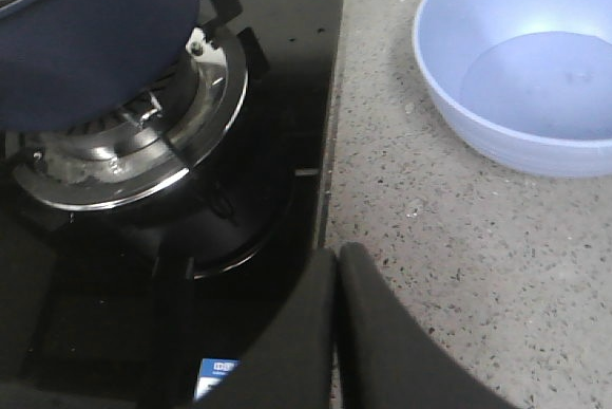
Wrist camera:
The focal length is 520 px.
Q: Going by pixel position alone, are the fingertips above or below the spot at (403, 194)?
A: In the image, the fingertips are below the spot at (403, 194).
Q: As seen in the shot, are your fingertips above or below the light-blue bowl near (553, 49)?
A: In the shot, the fingertips are below the light-blue bowl near (553, 49).
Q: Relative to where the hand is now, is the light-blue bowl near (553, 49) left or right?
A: That's right.
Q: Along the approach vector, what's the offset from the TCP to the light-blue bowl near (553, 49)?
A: Around 22.3 centimetres to go.
